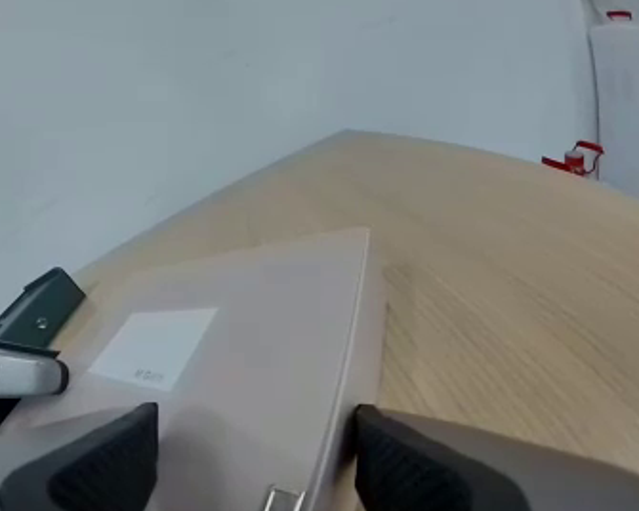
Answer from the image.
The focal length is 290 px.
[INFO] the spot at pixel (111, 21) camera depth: 45 centimeters
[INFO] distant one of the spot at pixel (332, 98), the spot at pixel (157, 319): the spot at pixel (332, 98)
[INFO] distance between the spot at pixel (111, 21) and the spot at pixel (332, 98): 58 centimeters
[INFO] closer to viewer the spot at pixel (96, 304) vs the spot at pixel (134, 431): the spot at pixel (134, 431)
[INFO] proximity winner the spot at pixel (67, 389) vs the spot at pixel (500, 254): the spot at pixel (67, 389)
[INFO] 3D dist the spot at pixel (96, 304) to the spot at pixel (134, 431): 45 centimeters
